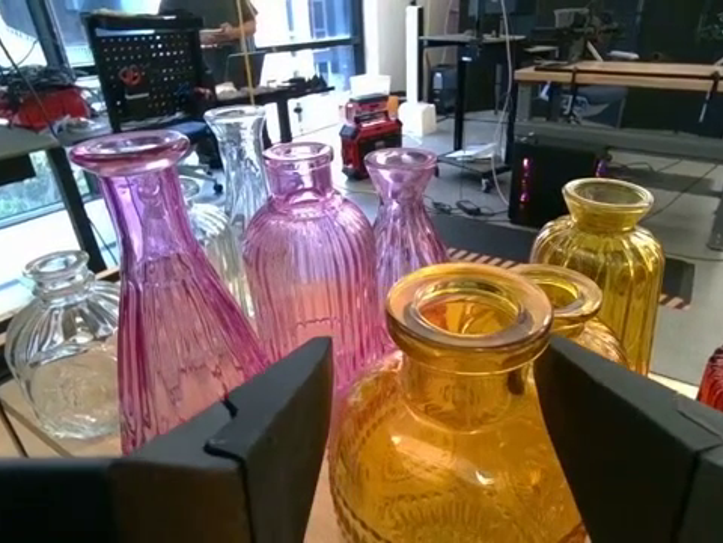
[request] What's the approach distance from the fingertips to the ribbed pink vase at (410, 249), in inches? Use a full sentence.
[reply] The axial distance from the jaws to the ribbed pink vase at (410, 249) is 5.8 inches.
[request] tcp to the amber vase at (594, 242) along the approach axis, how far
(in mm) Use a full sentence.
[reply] The fingertips would draw even with the amber vase at (594, 242) after a forward move of 93 millimeters.
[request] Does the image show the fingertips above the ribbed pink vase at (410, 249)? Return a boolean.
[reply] False.
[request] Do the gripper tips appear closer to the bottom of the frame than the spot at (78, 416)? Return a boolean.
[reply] False.
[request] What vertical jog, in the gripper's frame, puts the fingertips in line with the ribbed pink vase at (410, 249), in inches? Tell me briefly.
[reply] It's 0.9 inches down in the gripper's frame.
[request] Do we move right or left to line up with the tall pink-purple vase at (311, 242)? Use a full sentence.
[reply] Aligning the TCP with the tall pink-purple vase at (311, 242) requires a shift to the left.
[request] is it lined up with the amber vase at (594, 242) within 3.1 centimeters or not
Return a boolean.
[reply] false
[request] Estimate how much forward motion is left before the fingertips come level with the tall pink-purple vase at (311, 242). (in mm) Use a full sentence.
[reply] The approach-axis offset between the TCP and the tall pink-purple vase at (311, 242) is 108 millimeters.
